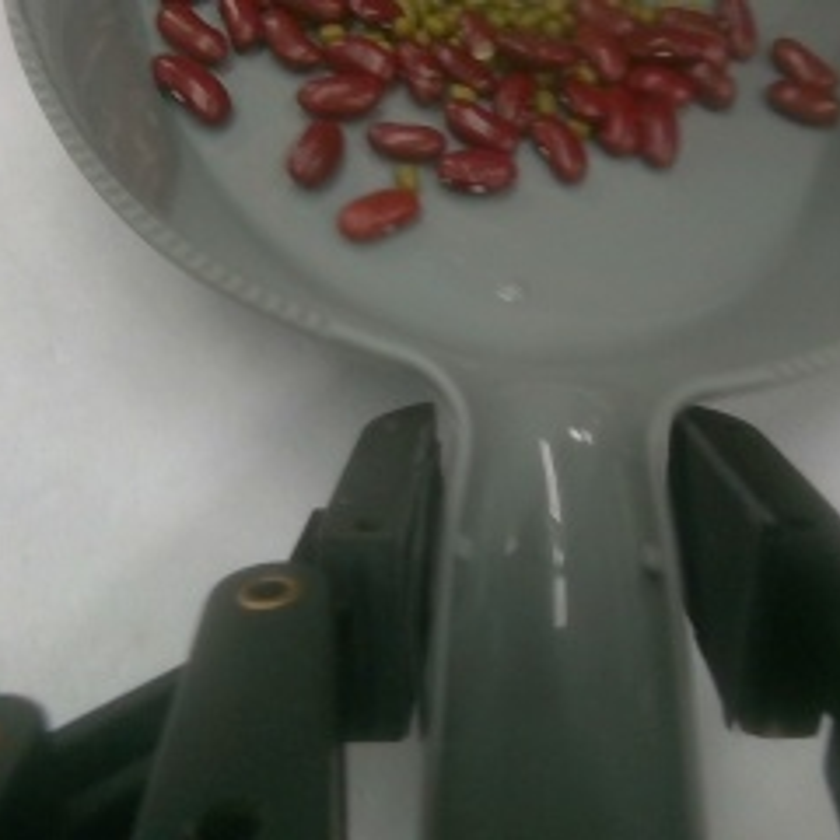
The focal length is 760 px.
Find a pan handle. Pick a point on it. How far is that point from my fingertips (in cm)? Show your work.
Where the fingertips would meet: at (544, 470), depth ≈ 11.4 cm
Pan handle: at (558, 666), depth ≈ 7.9 cm
Ahead = object depth - fingertip depth = 7.9 - 11.4 = -3.5 cm
Right of the fingertips ≈ -0.1 cm
Down from the fingertips ≈ 1.8 cm
Distance = sqrt(ahead^2 + right^2 + down^2) = sqrt((-3.5)^2 + (-0.1)^2 + 1.8^2) = 3.9 cm
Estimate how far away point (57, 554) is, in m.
0.11
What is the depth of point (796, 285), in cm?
13.6
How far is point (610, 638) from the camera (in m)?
0.08
